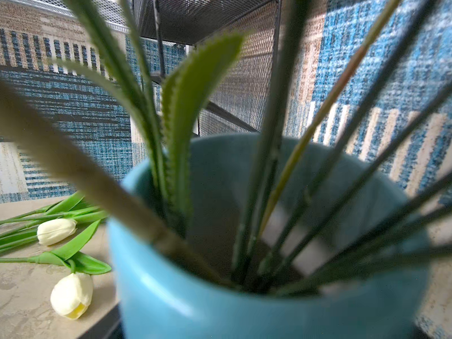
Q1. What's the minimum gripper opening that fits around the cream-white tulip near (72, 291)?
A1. The breadth of the cream-white tulip near (72, 291) is about 4.2 cm.

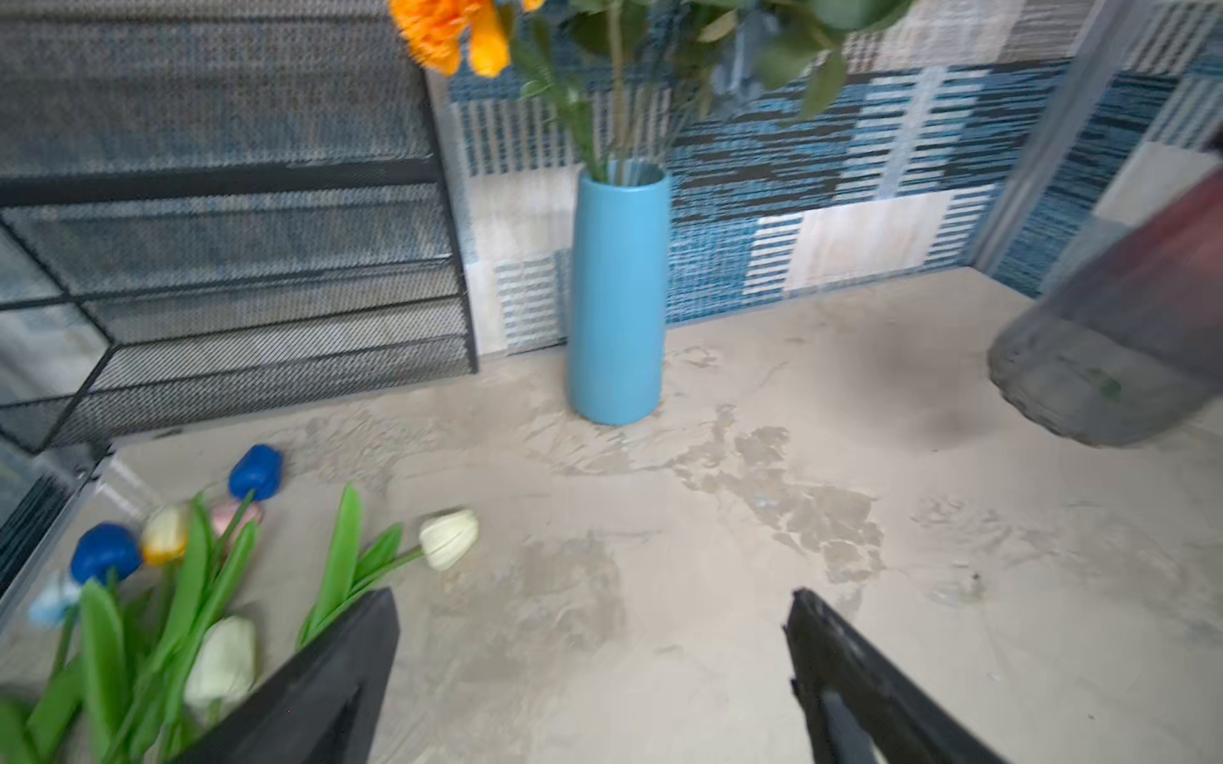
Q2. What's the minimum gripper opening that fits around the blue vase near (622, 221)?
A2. The breadth of the blue vase near (622, 221) is about 8.1 cm.

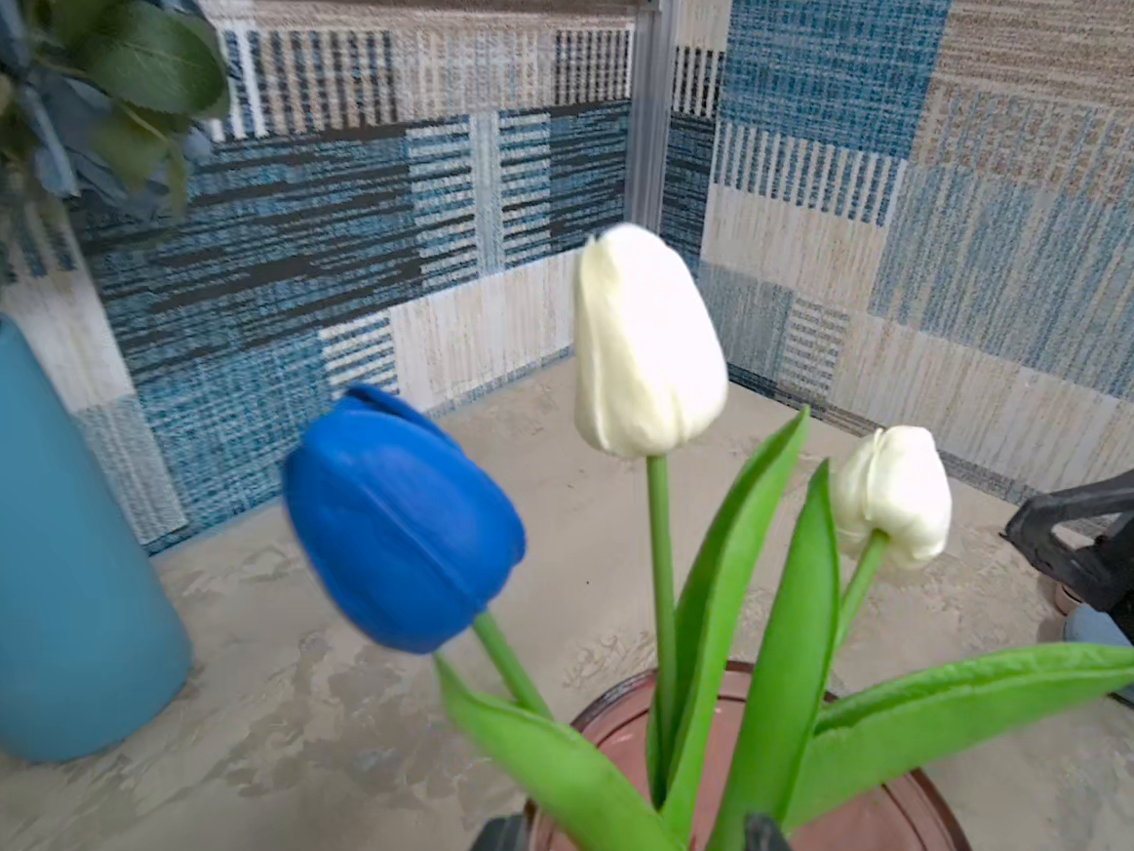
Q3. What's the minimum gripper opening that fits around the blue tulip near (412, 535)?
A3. The breadth of the blue tulip near (412, 535) is about 4.1 cm.

